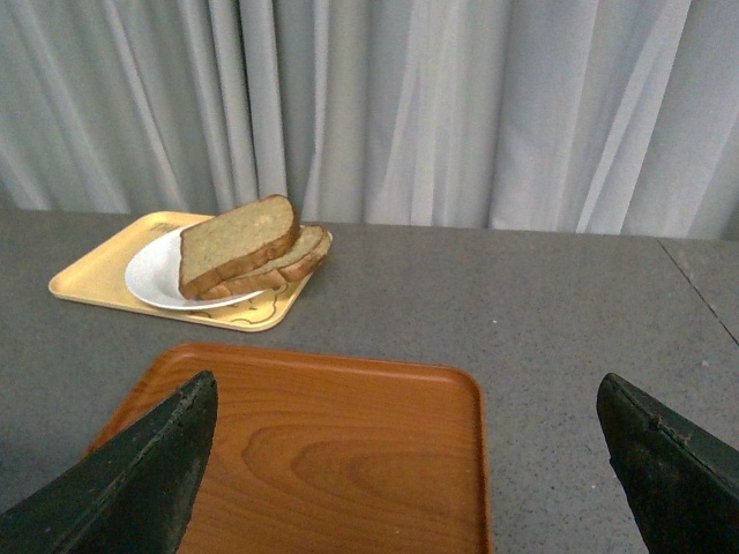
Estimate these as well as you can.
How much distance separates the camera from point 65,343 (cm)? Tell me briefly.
Point 65,343 appears at a camera distance of 48.9 centimeters.
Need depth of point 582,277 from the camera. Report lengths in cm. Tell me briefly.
In this image, the depth of point 582,277 is roughly 57.4 centimeters.
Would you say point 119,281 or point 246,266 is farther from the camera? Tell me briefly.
When point 119,281 and point 246,266 are compared by camera distance, the farther is point 119,281.
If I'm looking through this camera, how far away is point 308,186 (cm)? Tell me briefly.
Measured from the camera, point 308,186 is 68.3 centimeters away.
